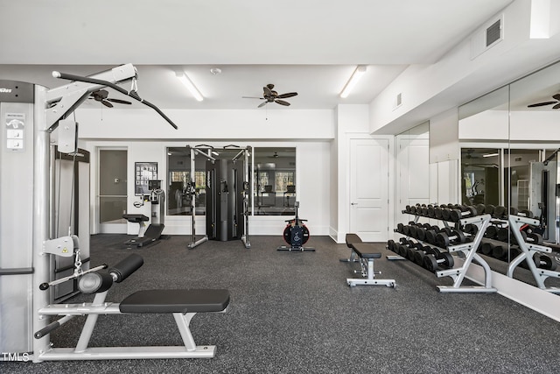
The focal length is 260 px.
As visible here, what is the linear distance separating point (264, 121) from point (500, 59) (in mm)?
4359

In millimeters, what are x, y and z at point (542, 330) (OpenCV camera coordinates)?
(2251, 1233, 2209)

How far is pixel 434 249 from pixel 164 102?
5.63 m

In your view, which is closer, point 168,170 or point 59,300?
point 59,300

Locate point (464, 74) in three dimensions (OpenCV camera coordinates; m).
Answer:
(1.99, -1.22, 2.78)

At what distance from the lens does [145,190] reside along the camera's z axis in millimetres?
6621

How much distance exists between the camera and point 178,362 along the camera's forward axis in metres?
1.81

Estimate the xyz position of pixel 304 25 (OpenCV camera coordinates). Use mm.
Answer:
(241, -1553, 2480)

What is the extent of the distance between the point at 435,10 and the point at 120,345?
12.7 ft

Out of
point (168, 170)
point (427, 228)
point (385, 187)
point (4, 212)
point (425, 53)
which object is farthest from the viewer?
point (168, 170)

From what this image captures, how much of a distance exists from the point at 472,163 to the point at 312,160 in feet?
11.7

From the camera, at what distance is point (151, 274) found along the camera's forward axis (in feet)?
12.0

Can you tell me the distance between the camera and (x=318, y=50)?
2.88 m

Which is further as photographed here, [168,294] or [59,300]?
[59,300]

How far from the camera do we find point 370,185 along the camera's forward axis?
565 centimetres

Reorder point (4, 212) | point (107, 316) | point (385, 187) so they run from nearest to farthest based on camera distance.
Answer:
1. point (4, 212)
2. point (107, 316)
3. point (385, 187)

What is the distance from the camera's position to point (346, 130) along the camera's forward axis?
5.64 meters

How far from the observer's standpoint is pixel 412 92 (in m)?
3.84

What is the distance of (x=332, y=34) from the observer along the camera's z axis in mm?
2611

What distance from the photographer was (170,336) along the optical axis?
2129mm

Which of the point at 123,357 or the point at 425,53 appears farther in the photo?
the point at 425,53

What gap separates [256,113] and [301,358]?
5159 millimetres

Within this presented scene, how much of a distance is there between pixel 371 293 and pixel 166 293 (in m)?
2.23
